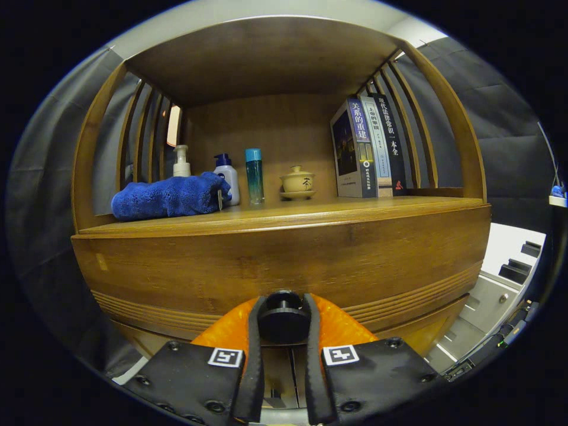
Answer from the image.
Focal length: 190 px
In camera coordinates, the teal bottle at x=254, y=174 has a depth of 467 millimeters.
In camera coordinates, the lidded cup at x=297, y=180 has a depth of 446 millimeters.
In camera coordinates, the spot at pixel x=247, y=189 has a depth of 531 millimeters.
In camera coordinates, the blue towel at x=168, y=196 has a depth of 234 millimeters.
In camera coordinates, the drawer at x=280, y=267 has a depth of 139 millimeters.
In camera coordinates, the spot at pixel x=447, y=218 has a depth of 139 millimeters.
The z-distance from the camera to the pump bottle at x=181, y=163 is 442 millimeters.
